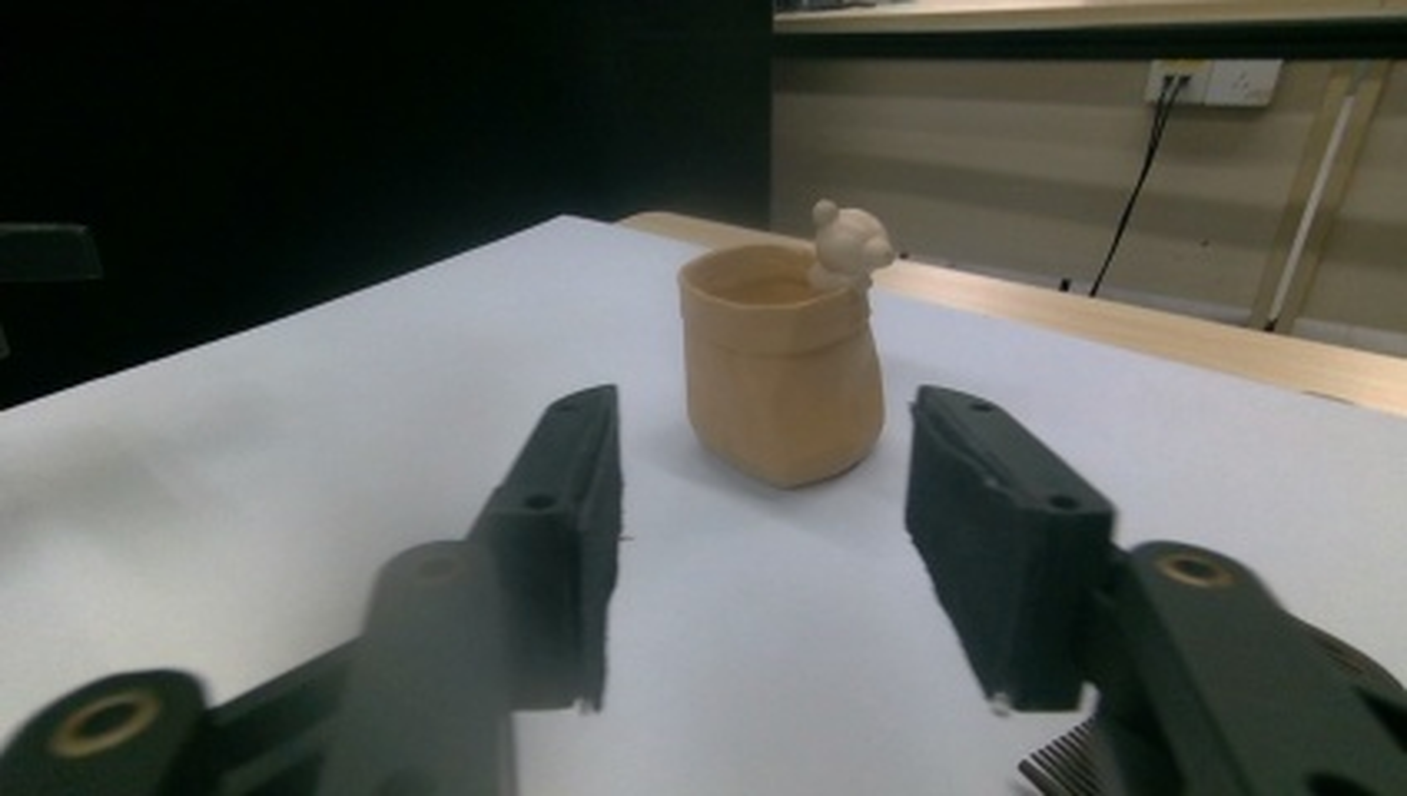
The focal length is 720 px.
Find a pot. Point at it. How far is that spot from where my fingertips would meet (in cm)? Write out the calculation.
Where the fingertips would meet: pixel (759, 438), depth ~ 11.2 cm
Pot: pixel (781, 376), depth ~ 26.7 cm
Forward = object depth - fingertip depth = 26.7 - 11.2 = 15.5 cm
Right of the fingertips ~ 2.0 cm
Down from the fingertips ~ -1.4 cm
Straight-line distance = sqrt(forward**2 + right**2 + down**2) = sqrt(15.5**2 + 2.0**2 + (-1.4)**2) = 15.7 cm
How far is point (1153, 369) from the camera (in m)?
0.34
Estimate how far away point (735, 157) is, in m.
1.32
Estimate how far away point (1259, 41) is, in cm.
83.3
